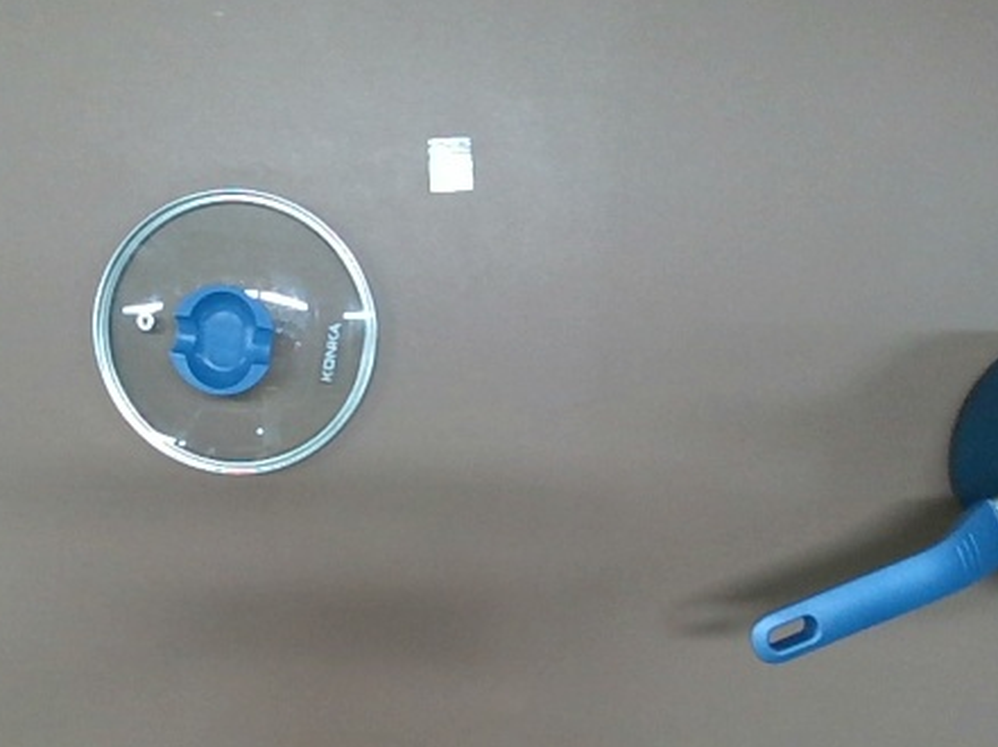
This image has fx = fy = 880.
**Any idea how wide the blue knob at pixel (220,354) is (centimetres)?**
~5.3 centimetres

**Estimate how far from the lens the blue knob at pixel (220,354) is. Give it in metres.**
~0.495 metres

